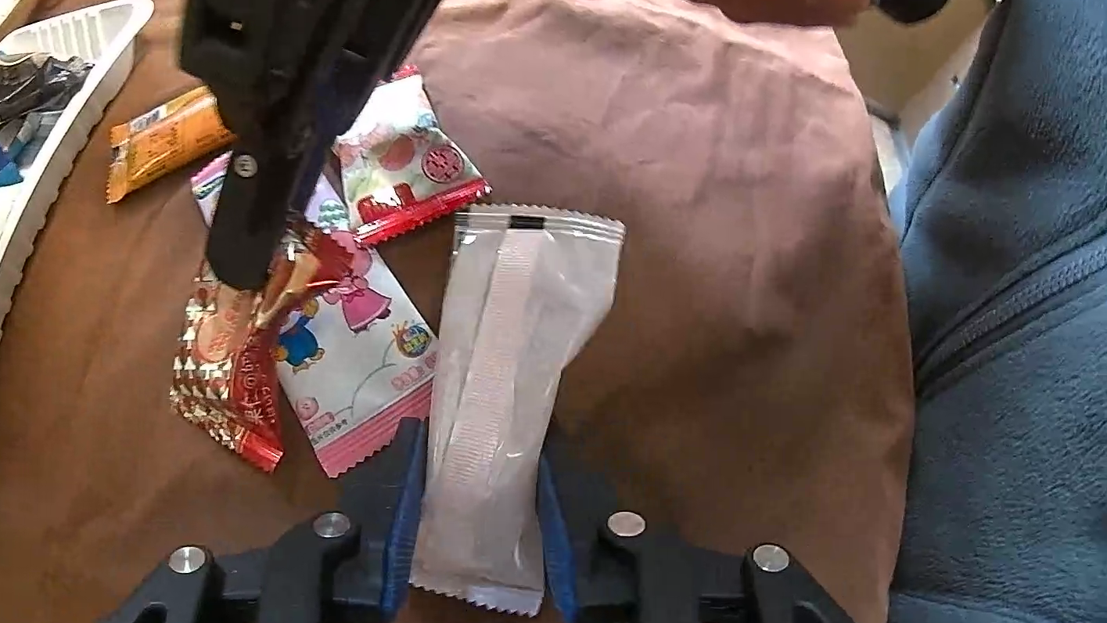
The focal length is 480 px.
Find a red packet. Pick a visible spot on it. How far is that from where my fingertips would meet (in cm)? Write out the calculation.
Where the fingertips would meet: pixel (481, 436), depth: about 13.1 cm
Red packet: pixel (407, 177), depth: about 15.3 cm
Ahead = object depth - fingertip depth = 15.3 - 13.1 = 2.2 cm
Right of the fingertips: about -2.4 cm
Down from the fingertips: about -7.8 cm
Straight-line distance = sqrt(ahead^2 + right^2 + down^2) = sqrt(2.2^2 + (-2.4)^2 + (-7.8)^2) = 8.5 cm
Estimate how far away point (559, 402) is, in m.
0.14
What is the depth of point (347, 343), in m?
0.14
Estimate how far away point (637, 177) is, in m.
0.16
